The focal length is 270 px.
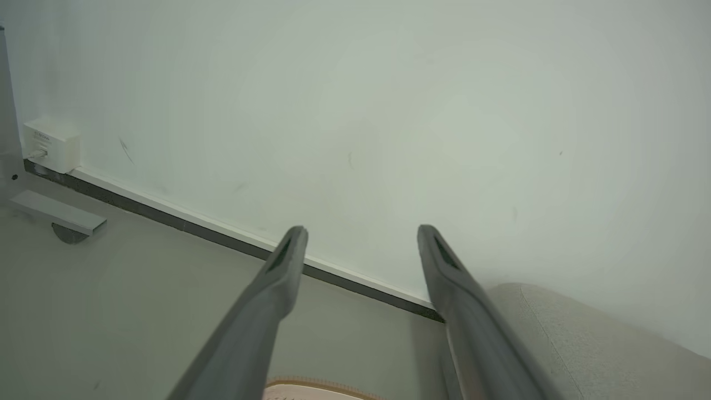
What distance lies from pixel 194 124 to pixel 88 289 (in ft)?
1.260

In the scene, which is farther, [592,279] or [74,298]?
[592,279]

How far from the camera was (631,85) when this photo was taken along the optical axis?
0.506 m

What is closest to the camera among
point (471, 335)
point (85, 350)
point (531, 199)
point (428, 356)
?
point (471, 335)

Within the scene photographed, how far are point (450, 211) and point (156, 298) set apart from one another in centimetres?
68.0

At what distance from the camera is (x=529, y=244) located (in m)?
0.714

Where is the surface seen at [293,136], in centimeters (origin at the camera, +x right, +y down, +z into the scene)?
(-13.1, -15.9, 57.4)

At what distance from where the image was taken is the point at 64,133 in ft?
1.803

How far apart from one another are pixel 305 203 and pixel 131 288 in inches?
15.74

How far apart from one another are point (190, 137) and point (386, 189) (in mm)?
448

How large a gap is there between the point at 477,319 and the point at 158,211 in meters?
0.800

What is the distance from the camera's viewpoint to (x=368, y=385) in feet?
1.994

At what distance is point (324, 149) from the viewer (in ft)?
1.933

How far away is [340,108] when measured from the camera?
21.43 inches

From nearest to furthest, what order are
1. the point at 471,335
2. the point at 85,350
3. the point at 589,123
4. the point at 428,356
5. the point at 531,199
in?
the point at 471,335 < the point at 85,350 < the point at 589,123 < the point at 531,199 < the point at 428,356

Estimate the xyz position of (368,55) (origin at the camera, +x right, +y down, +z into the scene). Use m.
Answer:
(0.024, -0.288, 0.495)

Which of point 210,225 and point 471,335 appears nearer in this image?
point 471,335

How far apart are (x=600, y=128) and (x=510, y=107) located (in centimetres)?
21.2

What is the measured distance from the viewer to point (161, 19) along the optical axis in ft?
1.524

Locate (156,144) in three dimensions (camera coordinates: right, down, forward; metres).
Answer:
(-0.439, -0.149, 0.586)

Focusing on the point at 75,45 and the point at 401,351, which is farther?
the point at 401,351

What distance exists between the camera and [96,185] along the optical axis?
62.5cm

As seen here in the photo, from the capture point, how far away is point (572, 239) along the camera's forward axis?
70.3 centimetres
